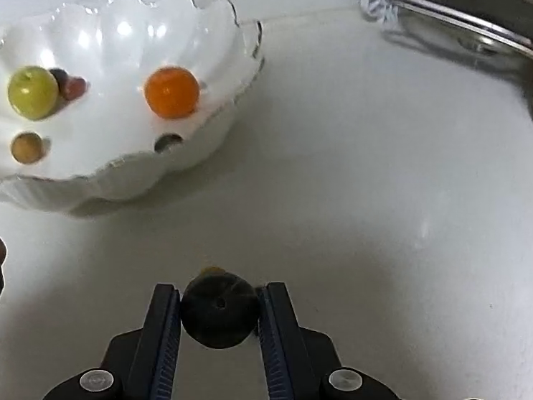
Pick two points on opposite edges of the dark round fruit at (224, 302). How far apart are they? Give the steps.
Real size ≈ 2.2 cm
Endpoints: (199, 342), (241, 277)
Size in the image = √((241 − 199)² + (342 − 277)²) = 77 px
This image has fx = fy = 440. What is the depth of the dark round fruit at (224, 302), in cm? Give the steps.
Distance from the camera = focal length × real size ÷ size in the image = 440 × 2.2 ÷ 77 = 12.6 cm
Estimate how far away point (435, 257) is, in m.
0.252
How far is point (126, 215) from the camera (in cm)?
30.1
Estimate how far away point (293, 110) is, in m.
0.377
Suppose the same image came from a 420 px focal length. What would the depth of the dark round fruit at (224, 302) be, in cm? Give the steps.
Distance from the camera = focal length × real size ÷ size in the image = 420 × 2.2 ÷ 77 = 12.0 cm
